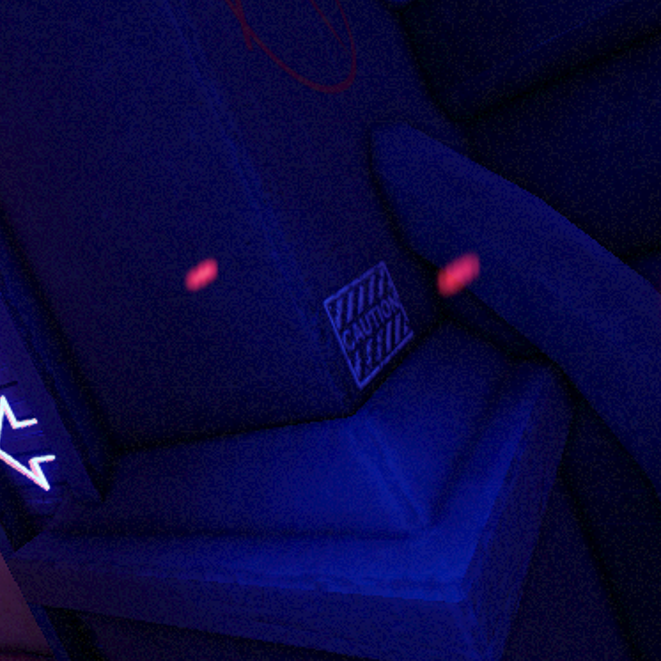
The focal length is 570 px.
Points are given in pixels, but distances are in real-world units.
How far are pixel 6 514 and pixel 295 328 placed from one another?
4.67 metres

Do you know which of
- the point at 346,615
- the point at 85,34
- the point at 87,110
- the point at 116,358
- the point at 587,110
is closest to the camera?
the point at 346,615

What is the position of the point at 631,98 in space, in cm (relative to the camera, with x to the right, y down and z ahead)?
(279, -218, 518)

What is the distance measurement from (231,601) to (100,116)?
3138 mm

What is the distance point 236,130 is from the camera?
313 centimetres

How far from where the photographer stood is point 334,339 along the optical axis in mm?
3460

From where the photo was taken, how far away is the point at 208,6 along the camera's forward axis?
3152mm

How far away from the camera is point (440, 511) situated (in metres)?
3.11

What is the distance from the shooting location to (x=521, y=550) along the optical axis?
3.18 m

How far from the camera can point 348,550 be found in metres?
3.15

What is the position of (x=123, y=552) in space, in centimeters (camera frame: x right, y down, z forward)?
(-153, 160, 430)

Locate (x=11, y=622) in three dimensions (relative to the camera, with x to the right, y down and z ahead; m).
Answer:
(-4.91, 4.42, 9.01)

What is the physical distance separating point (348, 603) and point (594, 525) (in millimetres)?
2800

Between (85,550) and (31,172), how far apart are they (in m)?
2.97

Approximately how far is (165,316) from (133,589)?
75.9 inches

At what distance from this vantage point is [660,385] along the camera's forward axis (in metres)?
3.99

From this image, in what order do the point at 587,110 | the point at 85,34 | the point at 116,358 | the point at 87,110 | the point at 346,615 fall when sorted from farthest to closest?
the point at 587,110 > the point at 116,358 > the point at 87,110 > the point at 85,34 > the point at 346,615

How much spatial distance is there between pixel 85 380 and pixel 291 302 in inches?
94.5

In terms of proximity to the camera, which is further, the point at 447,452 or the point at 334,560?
the point at 447,452

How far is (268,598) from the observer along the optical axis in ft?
11.0

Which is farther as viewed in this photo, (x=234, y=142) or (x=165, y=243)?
(x=165, y=243)

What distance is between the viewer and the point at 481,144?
19.7ft

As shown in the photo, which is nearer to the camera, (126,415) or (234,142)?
(234,142)
